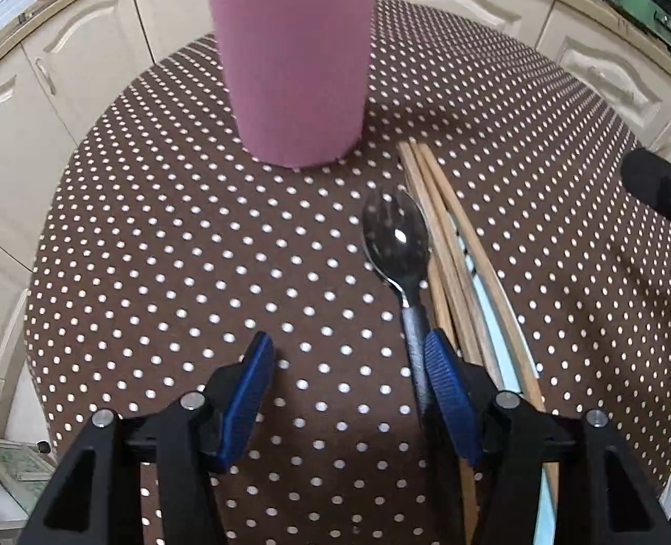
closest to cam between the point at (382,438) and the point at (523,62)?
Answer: The point at (382,438)
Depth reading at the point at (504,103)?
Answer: 22.1 centimetres
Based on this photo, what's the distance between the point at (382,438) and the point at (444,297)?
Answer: 7.0 centimetres
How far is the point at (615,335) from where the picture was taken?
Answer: 13.8 centimetres
